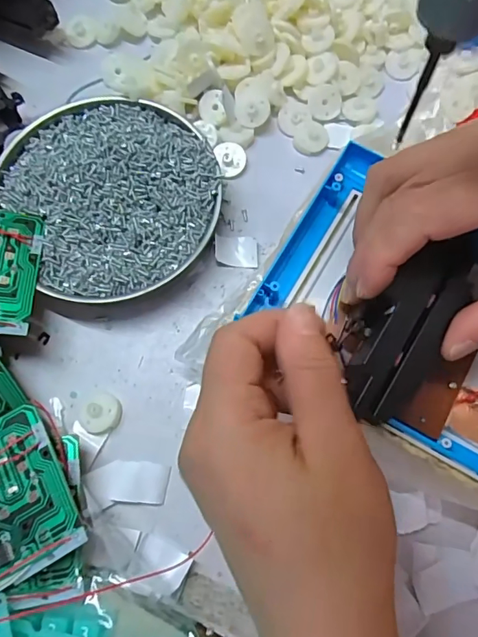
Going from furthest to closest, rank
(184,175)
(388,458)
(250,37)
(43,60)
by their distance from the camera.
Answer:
(43,60)
(250,37)
(184,175)
(388,458)

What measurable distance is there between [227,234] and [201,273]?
0.031m

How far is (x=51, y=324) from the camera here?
0.948 feet

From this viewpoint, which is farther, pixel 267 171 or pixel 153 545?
pixel 267 171

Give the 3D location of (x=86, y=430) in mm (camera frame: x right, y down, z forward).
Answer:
(-84, 62, 267)

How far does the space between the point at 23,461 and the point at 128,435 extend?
0.055 meters

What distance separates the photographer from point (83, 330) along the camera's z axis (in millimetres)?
288

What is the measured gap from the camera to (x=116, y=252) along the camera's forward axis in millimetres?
282

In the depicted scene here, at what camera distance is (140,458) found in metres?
0.262

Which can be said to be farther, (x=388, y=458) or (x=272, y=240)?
(x=272, y=240)

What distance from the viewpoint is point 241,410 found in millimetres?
164

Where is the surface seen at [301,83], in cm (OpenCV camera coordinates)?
(4.3, -16.1, 32.5)

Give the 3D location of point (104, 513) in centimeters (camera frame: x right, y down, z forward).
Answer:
(-7.1, 10.3, 25.6)

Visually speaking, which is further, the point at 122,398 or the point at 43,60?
the point at 43,60

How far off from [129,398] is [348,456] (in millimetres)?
152

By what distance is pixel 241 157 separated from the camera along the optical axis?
313 mm

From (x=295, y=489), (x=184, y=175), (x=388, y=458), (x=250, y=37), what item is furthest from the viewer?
(x=250, y=37)

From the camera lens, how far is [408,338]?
21.1 cm

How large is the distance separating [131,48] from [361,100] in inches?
6.74

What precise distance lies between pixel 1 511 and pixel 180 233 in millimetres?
168

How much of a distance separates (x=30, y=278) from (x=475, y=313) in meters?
0.228

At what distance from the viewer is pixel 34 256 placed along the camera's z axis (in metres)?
0.273

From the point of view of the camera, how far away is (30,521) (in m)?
0.221
